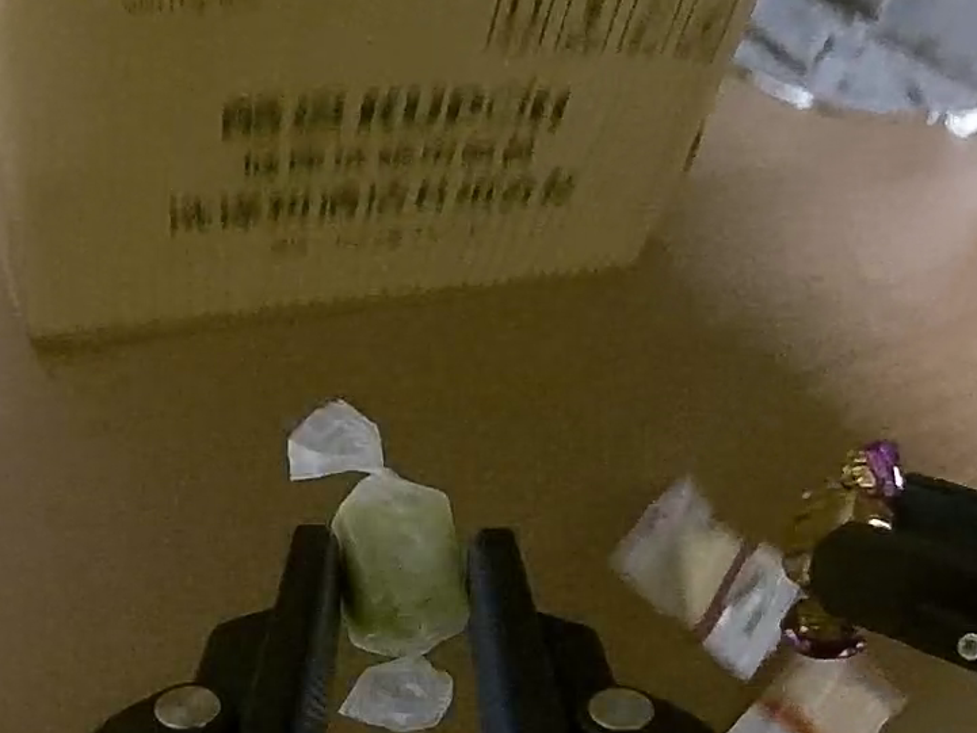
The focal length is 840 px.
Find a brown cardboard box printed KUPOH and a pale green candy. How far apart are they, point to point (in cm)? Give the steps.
Brown cardboard box printed KUPOH: pixel (287, 41), depth ≈ 19.7 cm
Pale green candy: pixel (393, 530), depth ≈ 11.3 cm
Offset across the image ≈ 10.4 cm
Depth offset = 19.7 − 11.3 = 8.4 cm
Distance = √(offset across the image² + depth offset²) = √(10.4² + 8.4²) = 13.4 cm
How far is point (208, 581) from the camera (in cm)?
21.8
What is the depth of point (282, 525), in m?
0.23
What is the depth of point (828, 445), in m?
0.28
